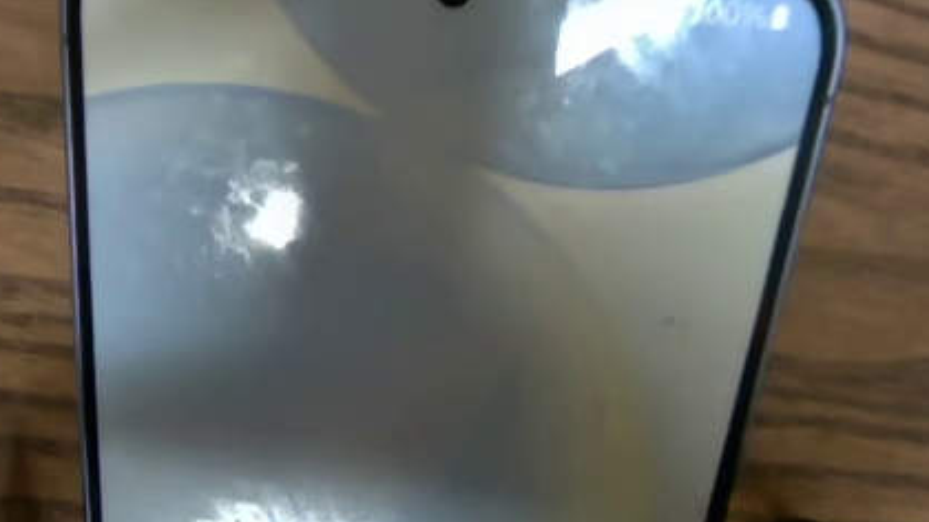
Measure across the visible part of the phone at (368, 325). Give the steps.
Actual size ≈ 8.1 cm
Edges: (76, 325), (773, 325)
Size in the image = 773 − 76 = 697 px
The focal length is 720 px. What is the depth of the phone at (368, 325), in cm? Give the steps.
Distance from the camera = focal length × actual size ÷ size in the image = 720 × 8.1 ÷ 697 = 8.4 cm
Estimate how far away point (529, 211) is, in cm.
7.7
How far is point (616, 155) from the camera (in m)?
0.075
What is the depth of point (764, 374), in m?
0.087
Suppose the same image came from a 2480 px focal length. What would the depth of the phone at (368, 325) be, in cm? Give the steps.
Distance from the camera = focal length × actual size ÷ size in the image = 2480 × 8.1 ÷ 697 = 28.8 cm
